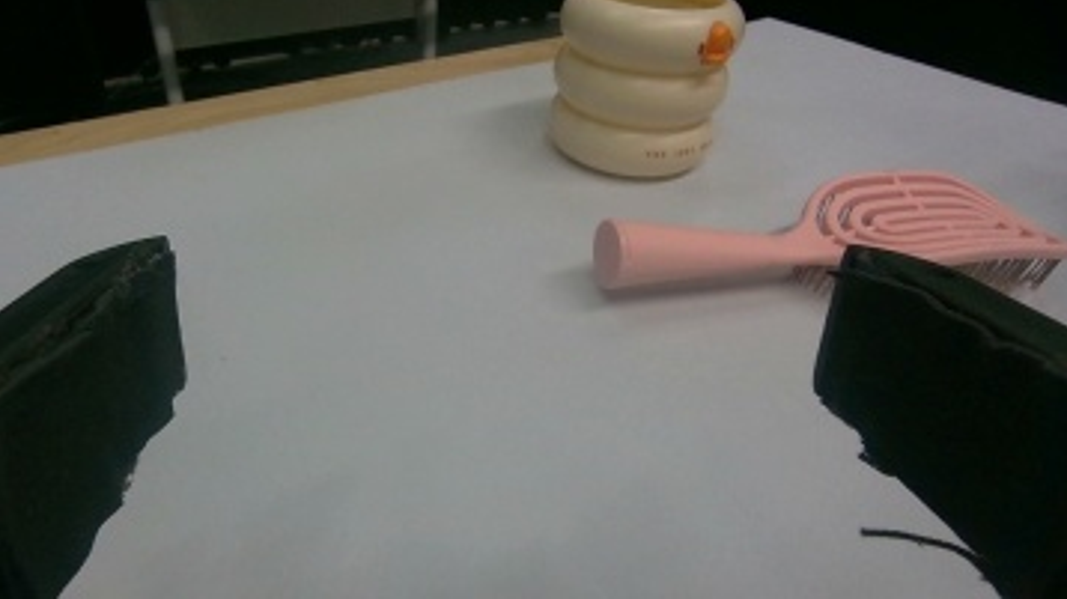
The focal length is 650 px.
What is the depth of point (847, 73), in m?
0.553
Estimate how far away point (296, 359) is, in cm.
26.3
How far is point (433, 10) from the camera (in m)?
1.911
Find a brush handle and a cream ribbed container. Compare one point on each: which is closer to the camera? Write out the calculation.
Brush handle: at (645, 254), depth ≈ 27.8 cm
Cream ribbed container: at (651, 25), depth ≈ 33.9 cm
Compare the depths: 27.8 < 33.9
Closer to the camera: brush handle
